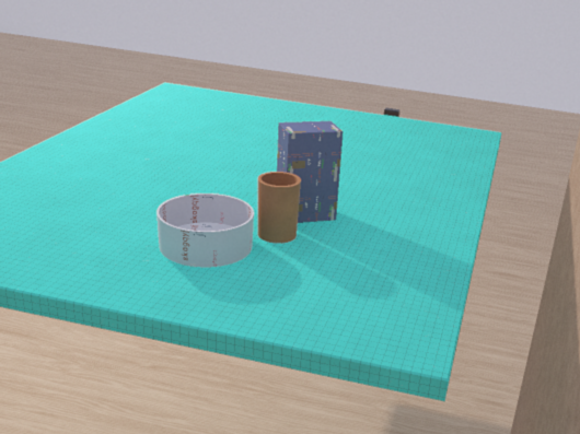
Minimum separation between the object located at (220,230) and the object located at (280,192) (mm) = 14
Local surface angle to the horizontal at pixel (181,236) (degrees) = 90
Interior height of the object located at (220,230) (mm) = 43
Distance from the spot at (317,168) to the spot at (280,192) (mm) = 94
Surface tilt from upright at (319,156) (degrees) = 0
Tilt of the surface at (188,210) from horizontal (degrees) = 89
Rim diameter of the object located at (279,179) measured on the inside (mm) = 50
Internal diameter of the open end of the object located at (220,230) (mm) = 121
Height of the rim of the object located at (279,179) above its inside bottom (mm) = 79
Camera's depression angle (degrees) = 24
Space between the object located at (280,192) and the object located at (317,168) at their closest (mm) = 9
